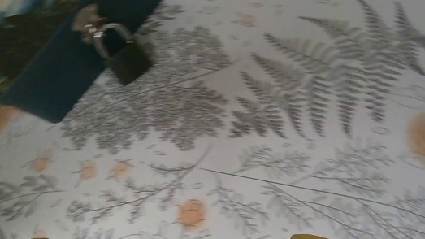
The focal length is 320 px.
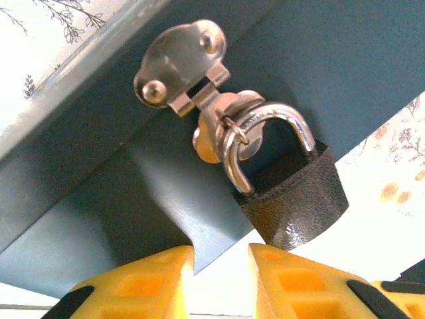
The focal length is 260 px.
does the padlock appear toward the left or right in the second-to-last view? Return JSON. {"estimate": "left"}
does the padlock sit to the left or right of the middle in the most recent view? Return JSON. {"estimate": "right"}
